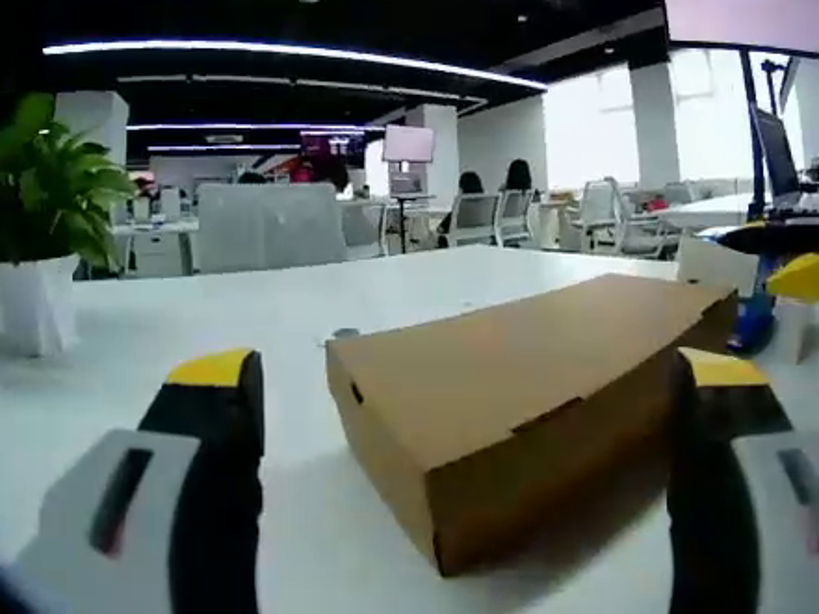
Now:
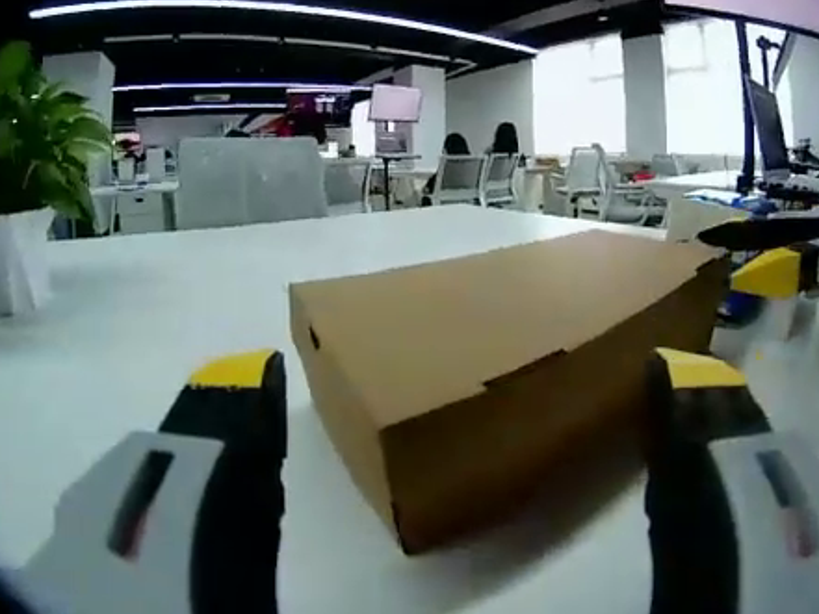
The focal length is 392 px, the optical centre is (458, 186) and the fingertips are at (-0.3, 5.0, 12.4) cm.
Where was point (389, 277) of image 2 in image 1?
[423, 330]
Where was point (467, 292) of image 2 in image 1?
[497, 346]
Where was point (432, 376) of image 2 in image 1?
[474, 426]
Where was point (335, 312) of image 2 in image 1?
[374, 367]
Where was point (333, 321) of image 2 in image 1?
[373, 376]
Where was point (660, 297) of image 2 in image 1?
[671, 342]
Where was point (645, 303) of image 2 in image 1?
[657, 348]
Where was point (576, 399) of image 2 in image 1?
[596, 435]
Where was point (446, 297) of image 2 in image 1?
[479, 352]
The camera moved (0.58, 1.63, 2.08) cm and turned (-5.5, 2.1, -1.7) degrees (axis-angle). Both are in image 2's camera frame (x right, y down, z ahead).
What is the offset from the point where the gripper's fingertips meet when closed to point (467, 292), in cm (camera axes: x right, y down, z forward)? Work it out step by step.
Same point in image 1: (497, 346)
Lens distortion: too large to triangulate
Depth by eye ≈ 21.5 cm
Right of the camera = (x − centre x) × depth / focal length = (467 − 458) × 21.5 / 392 = 0.5 cm
Down from the camera = (y − centre y) × depth / focal length = (292 − 186) × 21.5 / 392 = 5.8 cm
From the fingertips = (right, down, depth) − fingertips = (0.5, 5.8, 21.5) − (-0.3, 5.0, 12.4) = (0.8, 0.8, 9.1) cm
Between the fingers? no
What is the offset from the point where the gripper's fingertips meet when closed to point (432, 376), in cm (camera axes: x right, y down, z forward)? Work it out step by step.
Same point in image 1: (474, 426)
Lens distortion: too large to triangulate
Depth by eye ≈ 12.7 cm
Right of the camera ≈ -0.9 cm
Down from the camera ≈ 6.7 cm
From the fingertips = (right, down, depth) − fingertips = (-0.9, 6.7, 12.7) − (-0.3, 5.0, 12.4) = (-0.6, 1.7, 0.3) cm
Between the fingers? maybe
